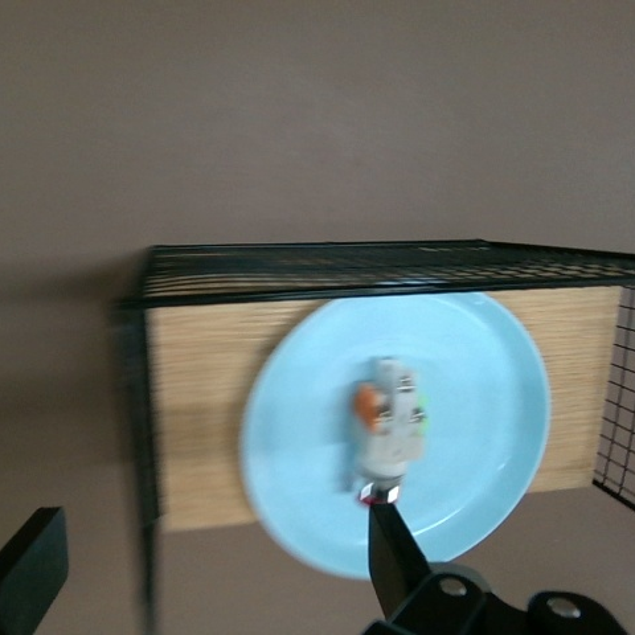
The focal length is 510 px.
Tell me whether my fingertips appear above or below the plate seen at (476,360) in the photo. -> below
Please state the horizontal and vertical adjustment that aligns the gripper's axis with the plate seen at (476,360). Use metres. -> right by 0.144 and up by 0.027
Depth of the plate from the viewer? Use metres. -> 0.306
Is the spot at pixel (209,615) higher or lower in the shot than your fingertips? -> lower
